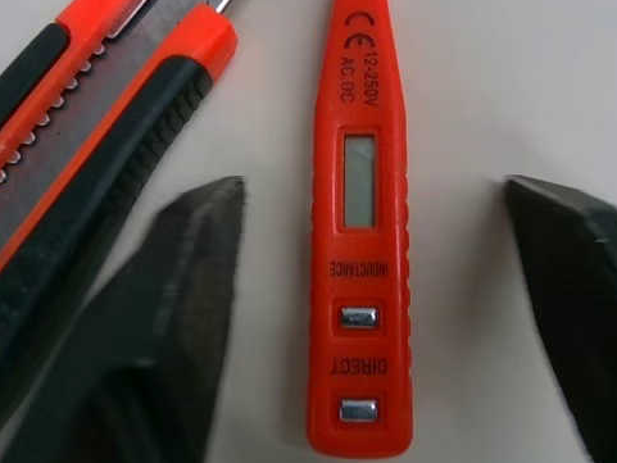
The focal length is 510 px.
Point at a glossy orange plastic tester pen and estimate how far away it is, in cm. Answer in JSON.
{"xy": [358, 249], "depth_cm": 9.2}
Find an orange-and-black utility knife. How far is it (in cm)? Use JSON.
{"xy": [69, 158], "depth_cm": 9.7}
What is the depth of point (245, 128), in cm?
10.6
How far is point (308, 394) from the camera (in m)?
0.088
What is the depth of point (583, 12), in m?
0.117
